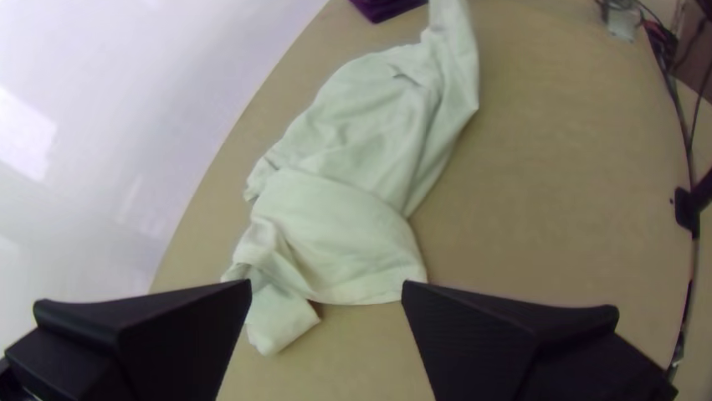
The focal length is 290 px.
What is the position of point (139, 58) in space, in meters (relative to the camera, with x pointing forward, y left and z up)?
(0.401, 0.418, 0.294)

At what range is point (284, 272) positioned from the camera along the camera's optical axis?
0.29m

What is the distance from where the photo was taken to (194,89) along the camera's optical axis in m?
0.53

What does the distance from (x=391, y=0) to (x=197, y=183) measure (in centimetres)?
57.7

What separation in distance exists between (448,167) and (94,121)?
605mm

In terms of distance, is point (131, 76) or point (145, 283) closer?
point (131, 76)

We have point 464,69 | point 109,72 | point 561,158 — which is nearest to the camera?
point 561,158

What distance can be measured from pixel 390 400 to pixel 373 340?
6.5 cm

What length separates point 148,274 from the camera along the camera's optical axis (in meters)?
0.53

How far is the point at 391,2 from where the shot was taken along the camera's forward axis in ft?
1.52

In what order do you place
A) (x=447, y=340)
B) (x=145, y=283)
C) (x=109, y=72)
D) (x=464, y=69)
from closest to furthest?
(x=447, y=340) → (x=464, y=69) → (x=109, y=72) → (x=145, y=283)

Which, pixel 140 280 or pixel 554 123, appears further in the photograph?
pixel 140 280

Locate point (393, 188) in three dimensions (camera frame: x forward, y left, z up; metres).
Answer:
(0.295, -0.039, 0.012)

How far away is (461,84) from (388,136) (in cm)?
11.7

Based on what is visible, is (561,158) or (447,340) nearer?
(447,340)

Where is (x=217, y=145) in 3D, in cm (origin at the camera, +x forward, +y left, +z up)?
(61.6, 32.2, 13.4)

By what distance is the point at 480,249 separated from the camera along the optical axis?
10.27 inches

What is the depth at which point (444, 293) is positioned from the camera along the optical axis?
81 mm

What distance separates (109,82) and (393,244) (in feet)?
1.90

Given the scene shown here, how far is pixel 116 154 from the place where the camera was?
0.42 m

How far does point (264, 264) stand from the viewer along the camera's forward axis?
283mm

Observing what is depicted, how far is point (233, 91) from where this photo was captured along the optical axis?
0.61 m

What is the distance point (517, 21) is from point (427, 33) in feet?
0.60
